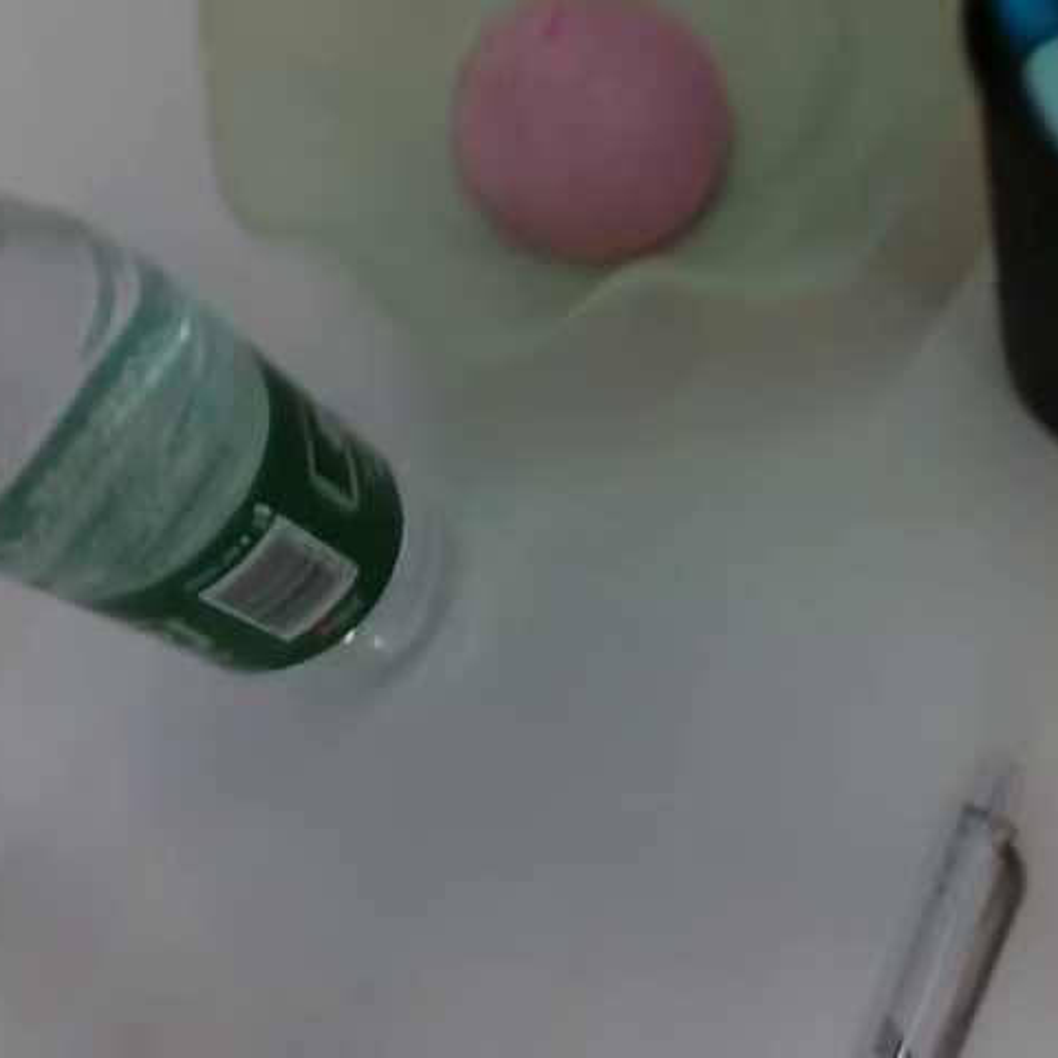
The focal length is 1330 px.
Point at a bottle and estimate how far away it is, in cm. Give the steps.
Location: (175, 490)
Opposite edges: (125, 620), (241, 339)
Size in pixels = √((241 - 125)² + (620 - 339)²) = 304 px
Real size ≈ 5.6 cm
Depth = focal length × real size / size in pixels = 1330 × 5.6 / 304 = 24.5 cm
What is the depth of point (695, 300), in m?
0.33
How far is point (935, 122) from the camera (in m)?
0.33
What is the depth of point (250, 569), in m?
0.25
